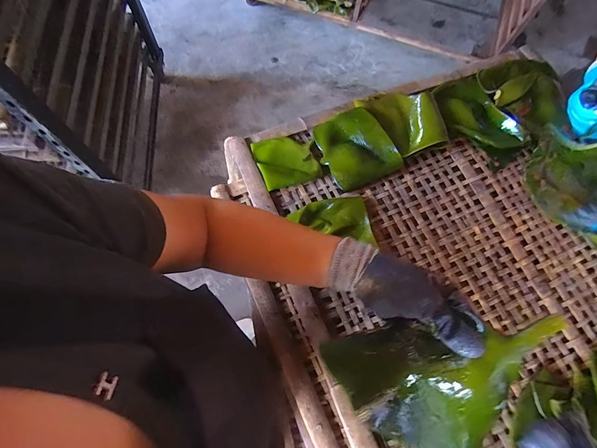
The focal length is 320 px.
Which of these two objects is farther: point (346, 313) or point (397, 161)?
point (397, 161)

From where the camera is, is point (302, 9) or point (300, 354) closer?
point (300, 354)

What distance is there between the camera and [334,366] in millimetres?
410

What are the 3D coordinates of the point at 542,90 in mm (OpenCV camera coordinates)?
(543, -296, 707)

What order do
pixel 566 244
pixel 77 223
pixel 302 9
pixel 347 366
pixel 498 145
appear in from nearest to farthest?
pixel 77 223 → pixel 347 366 → pixel 566 244 → pixel 498 145 → pixel 302 9

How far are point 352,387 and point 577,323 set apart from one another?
1.446 ft

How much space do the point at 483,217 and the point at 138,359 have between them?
24.35 inches

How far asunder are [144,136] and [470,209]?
6.094 ft

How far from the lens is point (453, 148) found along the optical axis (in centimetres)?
65.5

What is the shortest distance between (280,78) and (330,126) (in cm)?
167.8

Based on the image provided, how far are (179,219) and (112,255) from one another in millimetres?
112

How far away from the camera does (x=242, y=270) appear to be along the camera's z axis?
1.280ft

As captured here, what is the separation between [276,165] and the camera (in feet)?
2.075

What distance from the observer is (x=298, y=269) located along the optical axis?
1.224 ft

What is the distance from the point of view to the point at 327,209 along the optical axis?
0.591 metres

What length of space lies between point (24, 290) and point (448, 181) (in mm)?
650

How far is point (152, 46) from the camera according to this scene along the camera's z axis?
6.338 feet

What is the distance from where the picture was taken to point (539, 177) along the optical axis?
634 millimetres

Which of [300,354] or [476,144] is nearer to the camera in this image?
[300,354]

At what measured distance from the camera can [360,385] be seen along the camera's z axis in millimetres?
389

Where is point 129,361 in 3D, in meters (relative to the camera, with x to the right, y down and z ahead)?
(-0.110, 0.089, 0.206)

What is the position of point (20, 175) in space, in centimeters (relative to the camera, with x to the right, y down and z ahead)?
(-17.2, -3.0, 19.6)

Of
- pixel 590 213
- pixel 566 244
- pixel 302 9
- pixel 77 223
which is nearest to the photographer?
pixel 77 223
